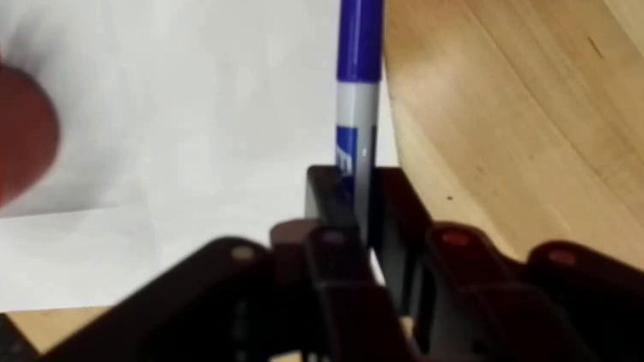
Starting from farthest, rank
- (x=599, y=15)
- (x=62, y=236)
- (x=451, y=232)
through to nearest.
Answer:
(x=62, y=236) > (x=599, y=15) > (x=451, y=232)

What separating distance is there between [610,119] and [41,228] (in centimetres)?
33.3

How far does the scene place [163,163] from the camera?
36.5 centimetres

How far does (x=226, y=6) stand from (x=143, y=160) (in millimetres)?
104

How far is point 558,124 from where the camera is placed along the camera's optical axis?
34.4 cm

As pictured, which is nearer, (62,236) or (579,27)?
(579,27)

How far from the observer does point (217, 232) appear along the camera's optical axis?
1.238ft

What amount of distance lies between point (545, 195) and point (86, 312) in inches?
11.38

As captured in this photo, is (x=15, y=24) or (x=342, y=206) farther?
(x=15, y=24)

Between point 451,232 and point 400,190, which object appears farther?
point 400,190

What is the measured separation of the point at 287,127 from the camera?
352 mm

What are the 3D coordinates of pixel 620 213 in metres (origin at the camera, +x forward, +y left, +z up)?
(0.358, -0.157, -0.016)

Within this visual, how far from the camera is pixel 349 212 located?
14.3 centimetres

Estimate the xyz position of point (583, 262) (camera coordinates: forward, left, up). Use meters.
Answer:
(0.124, -0.048, -0.015)

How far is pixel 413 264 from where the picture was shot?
140 mm

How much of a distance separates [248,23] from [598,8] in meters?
0.17

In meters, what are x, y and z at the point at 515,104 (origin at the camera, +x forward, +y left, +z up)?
(0.341, -0.100, 0.041)

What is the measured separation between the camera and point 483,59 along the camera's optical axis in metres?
0.33

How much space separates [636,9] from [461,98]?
9.1 centimetres

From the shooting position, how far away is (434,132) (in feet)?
1.15

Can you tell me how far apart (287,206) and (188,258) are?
0.25 m

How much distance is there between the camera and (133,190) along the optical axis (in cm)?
37.2

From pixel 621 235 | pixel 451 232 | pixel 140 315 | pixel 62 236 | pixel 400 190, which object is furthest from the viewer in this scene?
pixel 62 236
